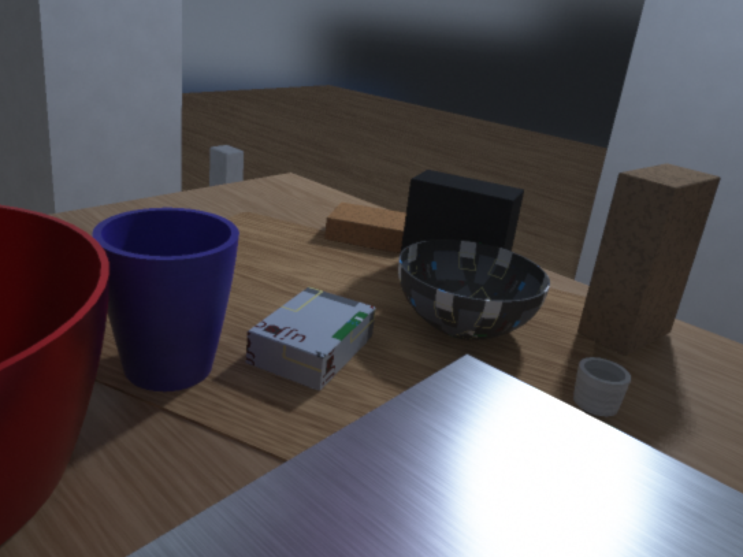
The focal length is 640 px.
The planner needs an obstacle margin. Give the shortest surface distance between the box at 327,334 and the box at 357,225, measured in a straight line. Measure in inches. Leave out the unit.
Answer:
6.3
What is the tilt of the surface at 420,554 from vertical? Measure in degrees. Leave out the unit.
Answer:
90
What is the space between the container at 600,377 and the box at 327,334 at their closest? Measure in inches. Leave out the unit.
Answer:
5.5
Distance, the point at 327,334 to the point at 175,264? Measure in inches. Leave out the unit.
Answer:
4.8
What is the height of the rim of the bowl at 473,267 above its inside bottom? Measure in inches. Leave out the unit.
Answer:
1.7
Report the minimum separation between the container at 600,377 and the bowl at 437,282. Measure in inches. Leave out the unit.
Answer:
1.8
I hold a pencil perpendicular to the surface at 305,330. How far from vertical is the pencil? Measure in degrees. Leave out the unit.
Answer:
0
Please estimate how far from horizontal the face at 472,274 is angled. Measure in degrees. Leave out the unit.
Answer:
58
